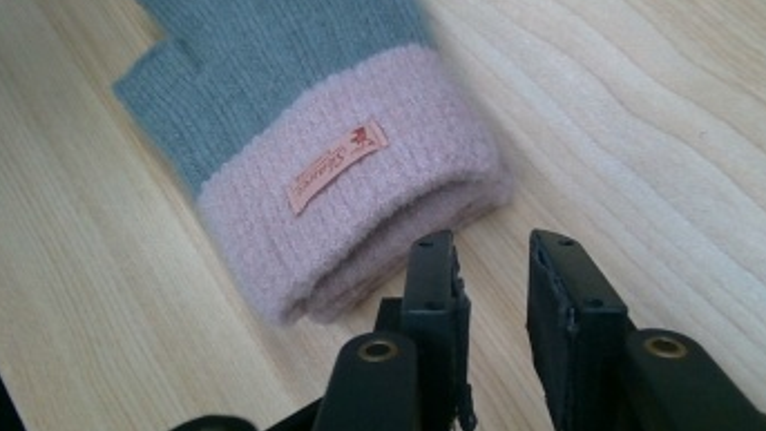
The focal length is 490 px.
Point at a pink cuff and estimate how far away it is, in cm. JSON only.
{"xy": [358, 226], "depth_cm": 12.3}
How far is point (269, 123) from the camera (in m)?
0.150
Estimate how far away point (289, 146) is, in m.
0.140
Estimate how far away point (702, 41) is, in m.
0.162
